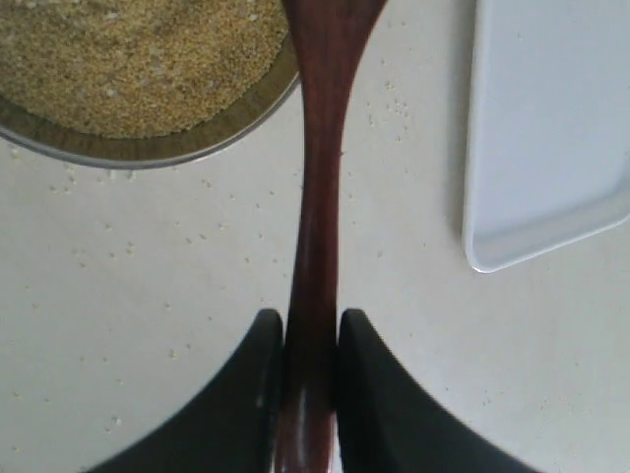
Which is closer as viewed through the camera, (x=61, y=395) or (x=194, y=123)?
(x=194, y=123)

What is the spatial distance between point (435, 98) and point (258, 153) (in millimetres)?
115

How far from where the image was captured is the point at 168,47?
176 mm

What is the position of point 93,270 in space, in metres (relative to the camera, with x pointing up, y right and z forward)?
(-0.026, -0.103, 0.230)

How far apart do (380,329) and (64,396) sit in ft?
0.625

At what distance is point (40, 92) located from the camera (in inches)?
6.31

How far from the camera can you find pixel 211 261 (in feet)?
0.841

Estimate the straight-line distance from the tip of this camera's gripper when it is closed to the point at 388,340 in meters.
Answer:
0.230

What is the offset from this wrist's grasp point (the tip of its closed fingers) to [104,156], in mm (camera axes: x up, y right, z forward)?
(51, -68, 40)

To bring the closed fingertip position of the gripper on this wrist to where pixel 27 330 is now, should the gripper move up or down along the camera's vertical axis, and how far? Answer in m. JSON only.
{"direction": "down", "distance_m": 0.021}

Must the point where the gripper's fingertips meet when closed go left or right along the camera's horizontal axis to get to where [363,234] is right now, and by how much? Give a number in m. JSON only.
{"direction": "right", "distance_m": 0.032}

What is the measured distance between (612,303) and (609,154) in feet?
0.526

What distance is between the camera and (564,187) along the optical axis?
366 mm

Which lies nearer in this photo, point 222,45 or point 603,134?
point 222,45

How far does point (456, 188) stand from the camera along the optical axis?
320 millimetres

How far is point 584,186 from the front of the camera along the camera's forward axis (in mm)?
376

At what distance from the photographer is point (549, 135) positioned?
13.41 inches

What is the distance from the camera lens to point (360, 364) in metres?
0.090

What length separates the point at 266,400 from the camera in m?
0.078

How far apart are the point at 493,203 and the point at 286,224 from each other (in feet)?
0.509

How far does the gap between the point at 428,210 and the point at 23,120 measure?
23.3 cm

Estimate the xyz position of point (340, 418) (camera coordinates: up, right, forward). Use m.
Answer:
(-0.043, 0.006, 0.105)

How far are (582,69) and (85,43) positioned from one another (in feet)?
1.026

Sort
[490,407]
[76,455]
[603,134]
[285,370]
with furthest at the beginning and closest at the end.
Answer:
[490,407] > [603,134] > [76,455] > [285,370]

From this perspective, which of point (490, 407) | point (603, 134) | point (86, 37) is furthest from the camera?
point (490, 407)

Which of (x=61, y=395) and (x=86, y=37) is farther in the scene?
(x=61, y=395)

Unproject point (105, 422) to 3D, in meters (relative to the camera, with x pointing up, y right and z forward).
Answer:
(-0.109, -0.109, 0.257)
